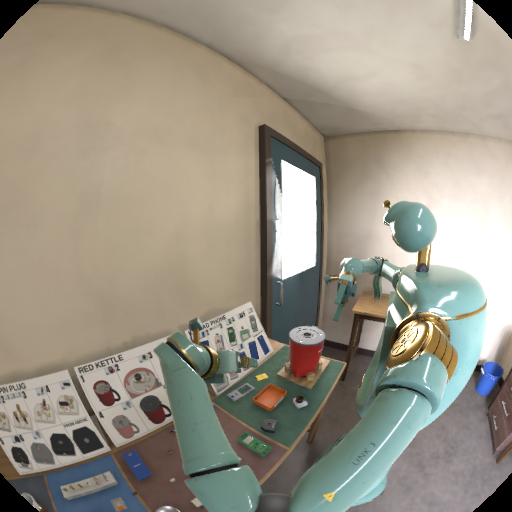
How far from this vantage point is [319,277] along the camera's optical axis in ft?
6.254

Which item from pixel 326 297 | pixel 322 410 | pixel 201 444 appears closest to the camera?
pixel 201 444

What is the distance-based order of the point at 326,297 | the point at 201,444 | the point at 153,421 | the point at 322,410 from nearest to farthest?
the point at 201,444, the point at 153,421, the point at 322,410, the point at 326,297

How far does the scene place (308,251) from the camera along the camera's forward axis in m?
1.634

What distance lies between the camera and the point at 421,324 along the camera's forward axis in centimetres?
22.8

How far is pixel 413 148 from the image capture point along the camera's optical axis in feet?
4.474

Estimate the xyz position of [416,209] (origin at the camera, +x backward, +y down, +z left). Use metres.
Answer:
(-0.334, -0.101, -0.349)

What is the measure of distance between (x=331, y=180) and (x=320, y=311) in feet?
4.832

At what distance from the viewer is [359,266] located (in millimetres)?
729

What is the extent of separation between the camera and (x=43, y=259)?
36.1 cm

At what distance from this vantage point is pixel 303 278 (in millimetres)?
1607

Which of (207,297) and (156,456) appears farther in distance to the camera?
(207,297)

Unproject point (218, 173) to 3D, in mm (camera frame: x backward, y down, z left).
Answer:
(-883, -387, 176)

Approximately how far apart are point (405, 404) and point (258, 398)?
2.188ft

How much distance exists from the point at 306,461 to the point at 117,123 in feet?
6.614

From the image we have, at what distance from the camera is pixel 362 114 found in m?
1.318

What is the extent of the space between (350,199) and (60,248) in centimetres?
224.3

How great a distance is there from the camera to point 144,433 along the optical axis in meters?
0.418

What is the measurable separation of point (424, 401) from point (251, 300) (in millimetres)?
1054

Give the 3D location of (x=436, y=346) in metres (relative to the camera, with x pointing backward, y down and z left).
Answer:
(-0.180, 0.125, -0.250)

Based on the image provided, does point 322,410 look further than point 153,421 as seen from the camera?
Yes

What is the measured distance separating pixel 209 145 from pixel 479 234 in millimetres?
2356

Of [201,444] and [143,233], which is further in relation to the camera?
[143,233]
